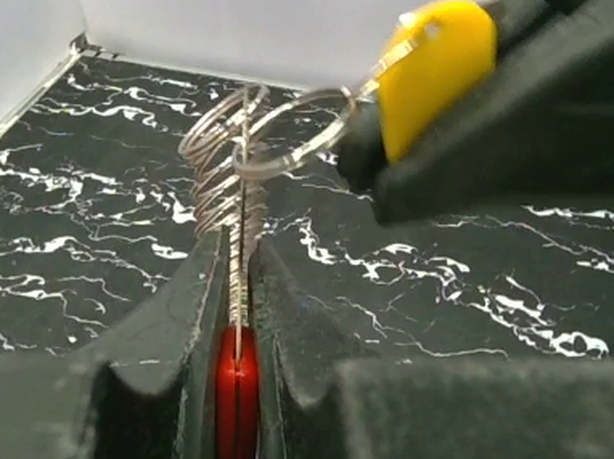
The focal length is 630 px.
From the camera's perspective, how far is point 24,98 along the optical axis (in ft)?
2.626

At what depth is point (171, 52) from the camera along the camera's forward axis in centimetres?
87.9

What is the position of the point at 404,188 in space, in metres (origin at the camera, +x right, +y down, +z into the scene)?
(0.017, -0.007, 0.115)

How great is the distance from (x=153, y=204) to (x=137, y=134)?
126 mm

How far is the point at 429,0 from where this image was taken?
2.279ft

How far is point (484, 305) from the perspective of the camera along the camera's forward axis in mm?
576

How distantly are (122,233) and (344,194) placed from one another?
23.5 cm

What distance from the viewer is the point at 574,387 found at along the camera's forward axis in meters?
0.035

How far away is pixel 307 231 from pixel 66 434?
1.975ft

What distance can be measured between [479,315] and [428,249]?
0.081 metres

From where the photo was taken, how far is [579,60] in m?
0.107

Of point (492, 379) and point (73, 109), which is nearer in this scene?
point (492, 379)

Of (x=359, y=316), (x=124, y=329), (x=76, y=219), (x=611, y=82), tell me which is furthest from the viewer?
(x=76, y=219)

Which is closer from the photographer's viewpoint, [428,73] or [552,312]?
[428,73]

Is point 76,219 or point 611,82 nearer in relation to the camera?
point 611,82

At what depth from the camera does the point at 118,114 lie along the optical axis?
0.772 m

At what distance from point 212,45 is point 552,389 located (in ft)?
2.836

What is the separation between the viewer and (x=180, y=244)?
629 mm

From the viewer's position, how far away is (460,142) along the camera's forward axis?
11.1 cm

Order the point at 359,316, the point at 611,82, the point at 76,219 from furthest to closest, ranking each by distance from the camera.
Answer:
the point at 76,219, the point at 359,316, the point at 611,82

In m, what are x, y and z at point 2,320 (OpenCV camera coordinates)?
(-0.285, 0.086, 0.573)

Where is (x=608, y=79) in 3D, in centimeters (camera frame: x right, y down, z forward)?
(5.3, -2.6, 11.3)

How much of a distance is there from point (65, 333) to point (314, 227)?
0.258 meters
